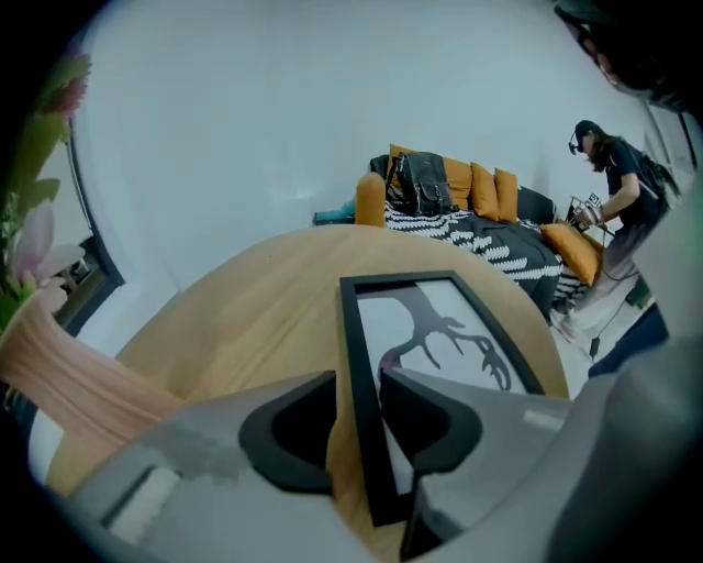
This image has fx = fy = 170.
Can you estimate how far the surface at [393, 210] is from the surface at [297, 165]? Report lengths in cm.
77.8
I'd like the distance from the camera to the surface at [449, 207]. Report lengths in cm.
67.8
What depth does the camera see the surface at [249, 150] at? Report lengths in cm.
66.0
What's the depth of the surface at [410, 157] in this frame? Report lengths in cm.
58.0
i need the depth for the surface at [254, 222]
Report lengths in cm.
86.0
